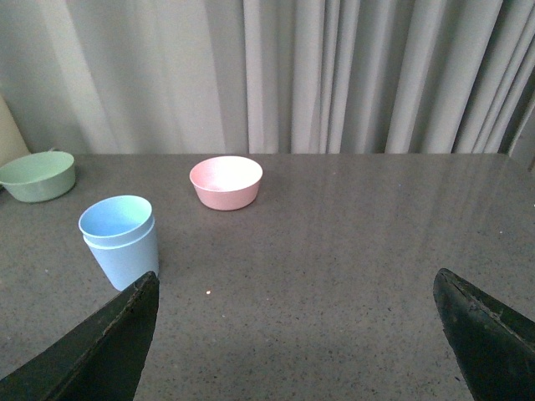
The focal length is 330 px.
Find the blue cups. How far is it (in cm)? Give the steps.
Position in the image: (119, 239)
Edge pixels: (92, 253), (154, 227)
Size in the image = √((154 − 92)² + (253 − 227)²) = 67 px
True size ≈ 6.9 cm
Distance = focal length × true size / size in the image = 330 × 6.9 / 67 = 34.0 cm
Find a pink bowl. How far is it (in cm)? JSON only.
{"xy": [226, 182], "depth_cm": 60.9}
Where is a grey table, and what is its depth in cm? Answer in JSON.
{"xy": [352, 251], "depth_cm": 45.7}
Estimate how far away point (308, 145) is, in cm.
70.4
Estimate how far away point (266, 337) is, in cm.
34.7
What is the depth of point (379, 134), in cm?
73.0
